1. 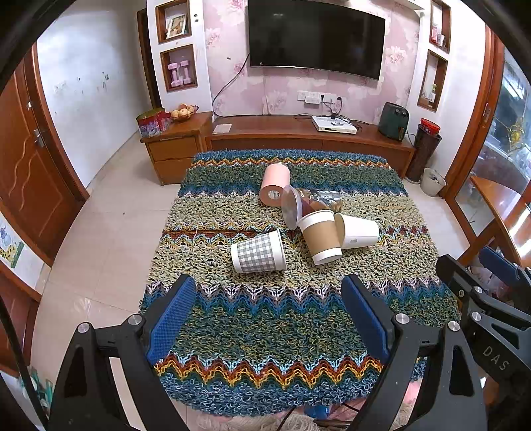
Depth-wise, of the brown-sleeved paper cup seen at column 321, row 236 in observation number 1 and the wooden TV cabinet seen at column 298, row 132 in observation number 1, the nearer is the brown-sleeved paper cup.
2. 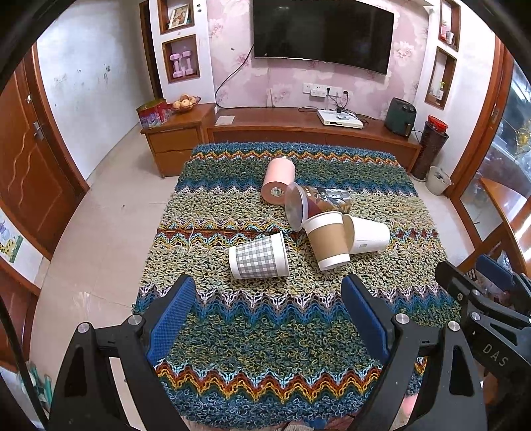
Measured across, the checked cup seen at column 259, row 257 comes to 0.058 m.
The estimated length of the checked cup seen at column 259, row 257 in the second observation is 0.085 m.
